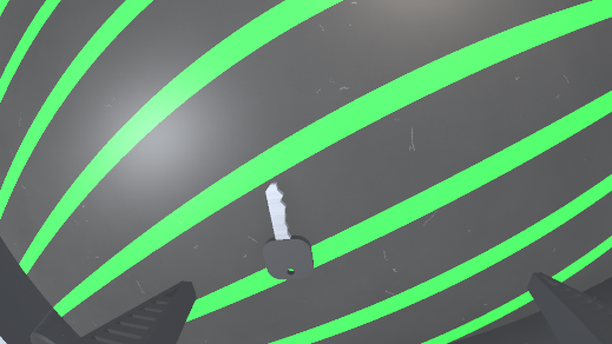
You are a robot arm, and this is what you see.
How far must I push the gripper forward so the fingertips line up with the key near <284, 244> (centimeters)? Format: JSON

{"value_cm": 5.8}

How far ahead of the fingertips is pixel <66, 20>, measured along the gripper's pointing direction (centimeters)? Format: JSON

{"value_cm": 5.7}

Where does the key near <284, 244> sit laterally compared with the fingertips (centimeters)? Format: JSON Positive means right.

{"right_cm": -3.4}

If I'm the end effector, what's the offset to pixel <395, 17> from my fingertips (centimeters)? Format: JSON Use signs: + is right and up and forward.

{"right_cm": 1.4, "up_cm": 8.6, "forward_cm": 6.0}

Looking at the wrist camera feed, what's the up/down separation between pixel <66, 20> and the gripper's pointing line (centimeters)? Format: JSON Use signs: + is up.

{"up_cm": 11.0}

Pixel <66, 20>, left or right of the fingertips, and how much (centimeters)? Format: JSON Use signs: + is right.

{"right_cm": -15.2}

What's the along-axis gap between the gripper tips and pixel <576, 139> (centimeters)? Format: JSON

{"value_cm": 6.2}

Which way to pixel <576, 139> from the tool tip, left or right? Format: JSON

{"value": "right"}

